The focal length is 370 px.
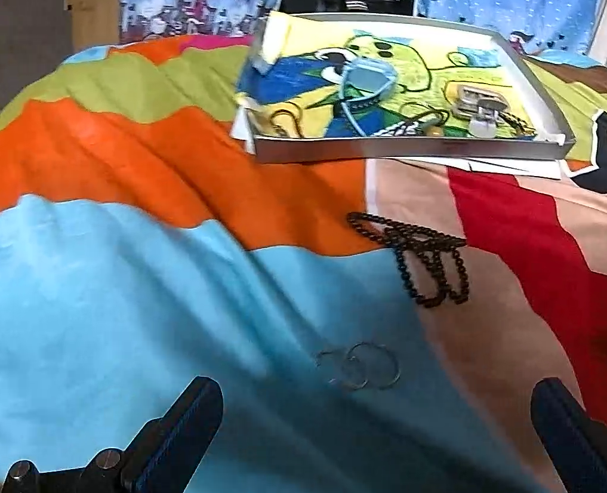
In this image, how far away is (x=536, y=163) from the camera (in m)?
0.351

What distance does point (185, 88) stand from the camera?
1.421ft

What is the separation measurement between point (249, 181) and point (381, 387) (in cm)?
18.4

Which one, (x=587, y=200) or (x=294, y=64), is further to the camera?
(x=294, y=64)

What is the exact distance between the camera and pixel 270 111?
0.360m

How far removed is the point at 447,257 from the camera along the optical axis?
24.1 cm

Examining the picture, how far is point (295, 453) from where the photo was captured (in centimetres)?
13.8

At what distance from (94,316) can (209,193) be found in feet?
0.467

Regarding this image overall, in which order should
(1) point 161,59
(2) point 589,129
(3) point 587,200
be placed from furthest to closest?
1. (1) point 161,59
2. (2) point 589,129
3. (3) point 587,200

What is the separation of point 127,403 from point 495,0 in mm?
1333

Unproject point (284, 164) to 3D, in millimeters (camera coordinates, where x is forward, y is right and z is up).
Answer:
(320, -18, 72)

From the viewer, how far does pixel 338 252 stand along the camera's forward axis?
0.797 ft

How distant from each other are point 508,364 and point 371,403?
8.9 centimetres

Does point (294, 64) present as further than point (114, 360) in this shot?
Yes

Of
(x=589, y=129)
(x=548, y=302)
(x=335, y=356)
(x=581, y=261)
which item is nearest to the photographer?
(x=335, y=356)

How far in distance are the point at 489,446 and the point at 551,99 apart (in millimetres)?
417

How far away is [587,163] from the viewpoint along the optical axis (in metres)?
0.372

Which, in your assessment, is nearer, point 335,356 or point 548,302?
point 335,356

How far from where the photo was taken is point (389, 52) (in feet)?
1.412

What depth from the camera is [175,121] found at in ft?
1.186

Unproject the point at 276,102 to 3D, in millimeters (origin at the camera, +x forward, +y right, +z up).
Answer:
(370, -33, 152)

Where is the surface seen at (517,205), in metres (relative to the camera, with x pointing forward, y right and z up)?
(0.312, 0.205, 0.044)

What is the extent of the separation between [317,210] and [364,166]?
9.6cm
